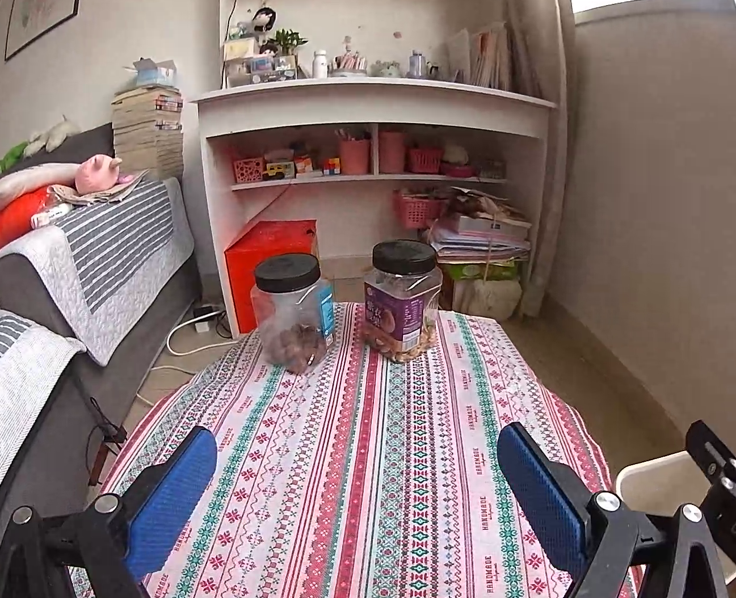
deeper object, pixel (176, 278) vs pixel (613, 332): pixel (176, 278)
deeper object, pixel (248, 126) vs pixel (428, 520): pixel (248, 126)
pixel (591, 193) depth (from camera): 88.0 cm
pixel (416, 377) depth (from camera): 50.0 cm
